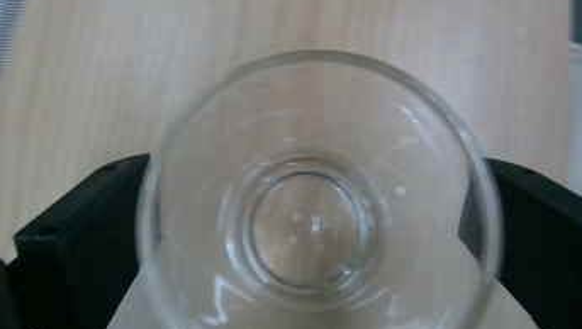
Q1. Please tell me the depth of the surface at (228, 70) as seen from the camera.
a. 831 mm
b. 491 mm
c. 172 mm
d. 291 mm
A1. c.

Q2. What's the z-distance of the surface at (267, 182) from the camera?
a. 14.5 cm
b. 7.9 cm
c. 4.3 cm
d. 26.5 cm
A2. a.

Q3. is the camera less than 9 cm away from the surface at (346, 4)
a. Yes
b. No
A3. b.

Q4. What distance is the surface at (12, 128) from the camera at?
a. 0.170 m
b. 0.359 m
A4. a.

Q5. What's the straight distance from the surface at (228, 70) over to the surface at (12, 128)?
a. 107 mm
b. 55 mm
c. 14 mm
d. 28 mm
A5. a.

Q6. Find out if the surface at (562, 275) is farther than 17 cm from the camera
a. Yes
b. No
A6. b.

